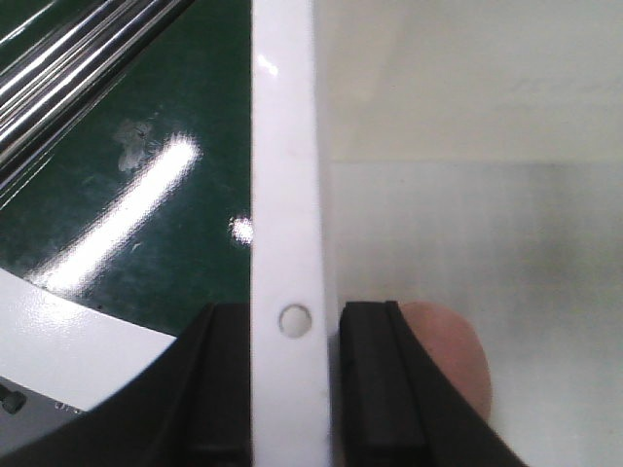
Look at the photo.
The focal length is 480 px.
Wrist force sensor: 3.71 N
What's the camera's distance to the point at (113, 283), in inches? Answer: Roughly 15 inches from the viewpoint.
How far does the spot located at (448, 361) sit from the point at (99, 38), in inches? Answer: Around 17 inches, point to point.
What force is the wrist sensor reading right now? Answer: The wrist force sensor reads 3.71 N.
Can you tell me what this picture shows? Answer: A close view of a white bar between black gripper fingers, with a shiny dark green surface and metal rods on the left and a pale area with a pinkish rounded shape on the right.
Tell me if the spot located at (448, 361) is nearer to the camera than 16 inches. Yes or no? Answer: yes
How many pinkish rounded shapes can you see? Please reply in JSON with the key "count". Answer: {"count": 1}
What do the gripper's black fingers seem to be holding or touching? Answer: They appear to be closed around a long white bar.
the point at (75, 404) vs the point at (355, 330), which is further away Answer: The point at (75, 404) sits farther back.
